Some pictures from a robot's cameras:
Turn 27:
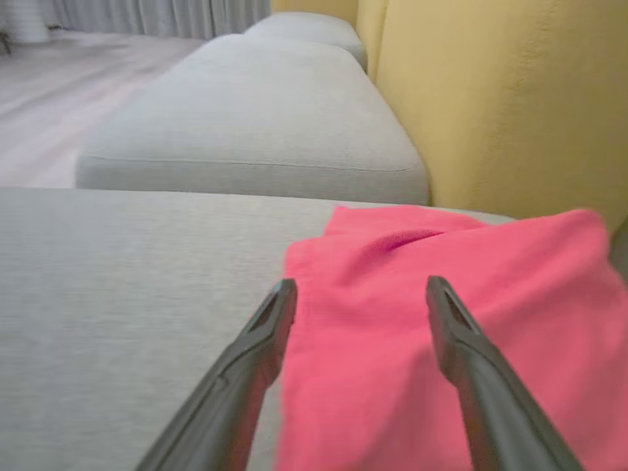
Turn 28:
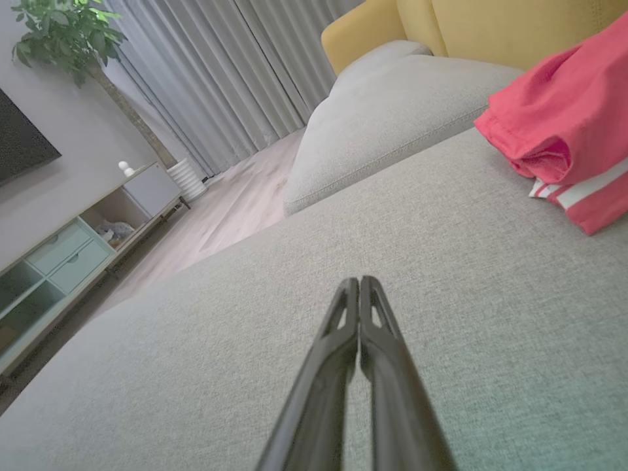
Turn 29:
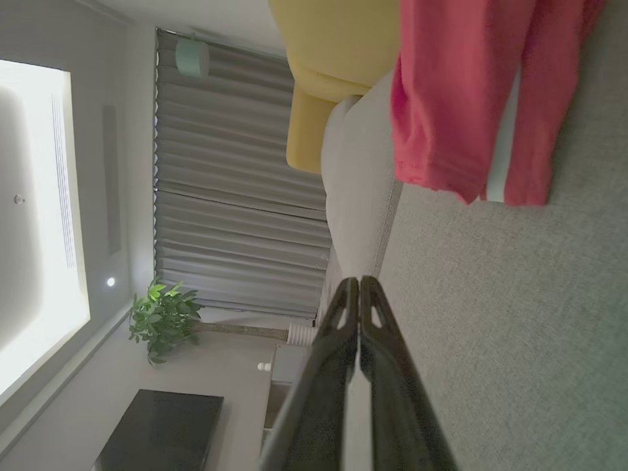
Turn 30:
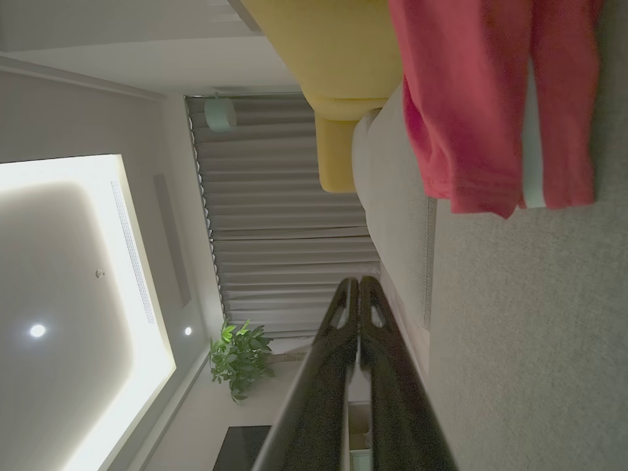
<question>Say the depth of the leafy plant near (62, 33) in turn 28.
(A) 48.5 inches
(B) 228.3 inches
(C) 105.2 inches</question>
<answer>C</answer>
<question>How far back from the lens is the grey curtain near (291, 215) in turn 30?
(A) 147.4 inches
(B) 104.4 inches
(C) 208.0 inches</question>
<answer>A</answer>
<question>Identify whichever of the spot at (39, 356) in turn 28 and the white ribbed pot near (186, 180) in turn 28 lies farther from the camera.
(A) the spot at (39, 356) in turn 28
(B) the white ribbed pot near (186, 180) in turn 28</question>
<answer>B</answer>
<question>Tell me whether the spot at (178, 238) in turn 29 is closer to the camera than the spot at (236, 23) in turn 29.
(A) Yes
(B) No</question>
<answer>B</answer>
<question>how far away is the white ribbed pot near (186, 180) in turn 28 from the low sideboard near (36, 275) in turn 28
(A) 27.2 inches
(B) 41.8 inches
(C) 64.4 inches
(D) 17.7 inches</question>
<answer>C</answer>
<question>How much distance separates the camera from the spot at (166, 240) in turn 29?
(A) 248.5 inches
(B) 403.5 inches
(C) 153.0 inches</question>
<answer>C</answer>
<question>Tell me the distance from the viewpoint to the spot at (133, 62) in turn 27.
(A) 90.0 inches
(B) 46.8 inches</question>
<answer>A</answer>
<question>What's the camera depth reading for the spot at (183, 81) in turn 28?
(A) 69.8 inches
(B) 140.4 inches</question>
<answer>B</answer>
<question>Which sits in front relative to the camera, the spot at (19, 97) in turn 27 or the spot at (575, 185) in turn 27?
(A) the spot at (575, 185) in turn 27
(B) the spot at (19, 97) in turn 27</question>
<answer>A</answer>
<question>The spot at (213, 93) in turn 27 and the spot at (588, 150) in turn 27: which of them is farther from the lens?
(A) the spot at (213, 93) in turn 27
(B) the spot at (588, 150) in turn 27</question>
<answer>A</answer>
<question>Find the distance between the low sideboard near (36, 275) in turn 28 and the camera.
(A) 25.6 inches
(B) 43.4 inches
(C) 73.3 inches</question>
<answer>C</answer>
